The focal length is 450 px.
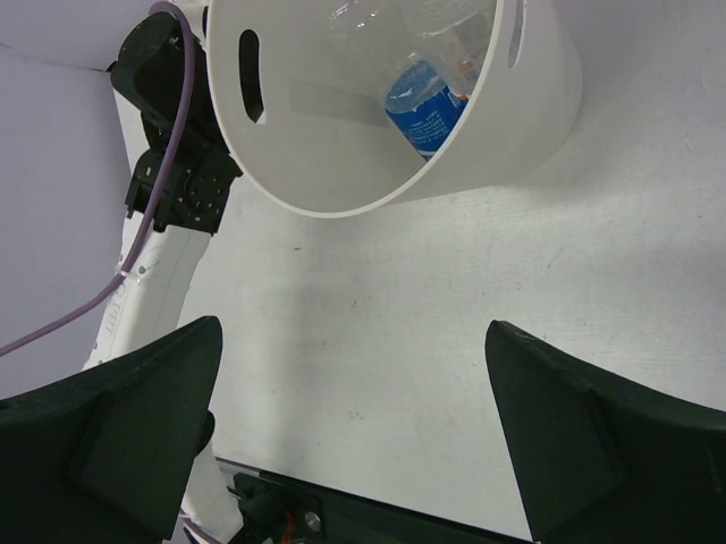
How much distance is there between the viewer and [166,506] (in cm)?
10.6

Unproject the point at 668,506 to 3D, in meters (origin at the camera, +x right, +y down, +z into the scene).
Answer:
(0.044, 0.034, 0.063)

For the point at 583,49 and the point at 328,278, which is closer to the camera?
the point at 583,49

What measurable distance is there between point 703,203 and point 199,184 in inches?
15.85

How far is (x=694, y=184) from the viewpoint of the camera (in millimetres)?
338

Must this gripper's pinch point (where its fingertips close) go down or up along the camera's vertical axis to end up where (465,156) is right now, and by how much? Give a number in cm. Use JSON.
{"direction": "up", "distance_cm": 7.5}

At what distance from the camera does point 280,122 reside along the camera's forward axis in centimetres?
32.0

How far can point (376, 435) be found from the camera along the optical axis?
0.573 metres

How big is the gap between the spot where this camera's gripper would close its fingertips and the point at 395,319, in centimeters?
38.1

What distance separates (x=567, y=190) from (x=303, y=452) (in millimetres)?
513

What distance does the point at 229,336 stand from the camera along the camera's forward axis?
28.68 inches

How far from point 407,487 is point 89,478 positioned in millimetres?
545

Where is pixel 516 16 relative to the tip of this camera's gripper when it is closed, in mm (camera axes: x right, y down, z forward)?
(77, -139, 60)

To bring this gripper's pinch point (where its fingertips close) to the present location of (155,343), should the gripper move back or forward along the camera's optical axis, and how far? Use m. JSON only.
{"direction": "back", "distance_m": 0.035}

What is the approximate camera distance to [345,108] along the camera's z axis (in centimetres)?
37.5

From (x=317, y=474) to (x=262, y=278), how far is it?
11.81 inches

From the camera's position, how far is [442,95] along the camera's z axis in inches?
13.13

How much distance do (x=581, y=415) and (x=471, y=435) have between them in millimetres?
439

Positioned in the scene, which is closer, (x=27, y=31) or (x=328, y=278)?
(x=328, y=278)

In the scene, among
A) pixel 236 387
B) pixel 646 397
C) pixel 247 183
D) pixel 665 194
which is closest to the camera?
pixel 646 397

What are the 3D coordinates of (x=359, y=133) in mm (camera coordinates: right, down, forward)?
(-1, -118, 384)

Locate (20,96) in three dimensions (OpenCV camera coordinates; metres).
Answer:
(-0.564, -0.288, 0.733)

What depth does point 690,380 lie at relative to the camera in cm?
35.9

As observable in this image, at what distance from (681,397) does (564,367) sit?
0.355 m

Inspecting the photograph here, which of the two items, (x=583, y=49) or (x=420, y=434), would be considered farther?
(x=420, y=434)

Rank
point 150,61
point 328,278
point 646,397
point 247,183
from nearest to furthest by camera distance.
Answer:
point 646,397, point 150,61, point 328,278, point 247,183

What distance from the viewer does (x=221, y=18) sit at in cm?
27.8
